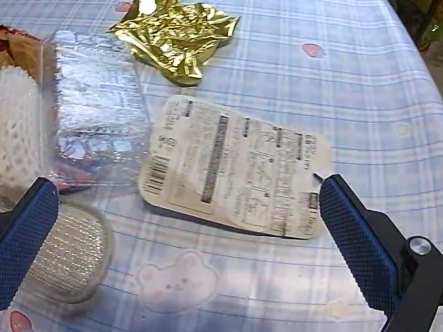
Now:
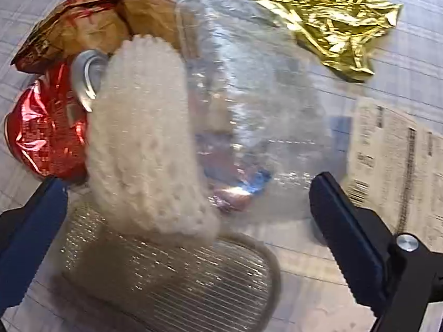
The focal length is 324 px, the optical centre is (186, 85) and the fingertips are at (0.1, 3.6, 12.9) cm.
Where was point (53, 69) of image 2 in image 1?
out of view
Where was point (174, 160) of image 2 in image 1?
[18, 143]
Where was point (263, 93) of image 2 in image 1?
[86, 100]
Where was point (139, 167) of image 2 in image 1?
out of view
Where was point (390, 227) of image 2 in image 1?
[195, 194]
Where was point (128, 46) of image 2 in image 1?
out of view
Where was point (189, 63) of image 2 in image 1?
[42, 83]
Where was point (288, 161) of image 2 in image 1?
[105, 147]
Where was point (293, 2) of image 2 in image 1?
[141, 29]
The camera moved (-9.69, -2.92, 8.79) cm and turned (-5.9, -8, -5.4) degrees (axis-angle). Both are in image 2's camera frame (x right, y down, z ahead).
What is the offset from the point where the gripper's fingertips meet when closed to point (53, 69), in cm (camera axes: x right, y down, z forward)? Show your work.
In image 1: out of view, so can't triangulate
Depth ≈ 25.5 cm
Right of the camera ≈ -11.1 cm
Down from the camera ≈ -1.4 cm
Offset = (right, down, depth) − fingertips = (-11.1, -1.4, 25.5) − (0.1, 3.6, 12.9) = (-11.2, -5.0, 12.6) cm
Is that point where the fingertips would close? no
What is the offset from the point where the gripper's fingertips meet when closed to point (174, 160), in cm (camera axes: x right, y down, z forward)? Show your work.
In image 1: (18, 143)
Lens distortion: too large to triangulate
Depth ≈ 16.2 cm
Right of the camera = (x − centre x) × depth / focal length = (174 − 186) × 16.2 / 324 = -0.6 cm
Down from the camera = (y − centre y) × depth / focal length = (160 − 85) × 16.2 / 324 = 3.8 cm
Offset = (right, down, depth) − fingertips = (-0.6, 3.8, 16.2) − (0.1, 3.6, 12.9) = (-0.7, 0.2, 3.3) cm
Is that point where the fingertips would close? no
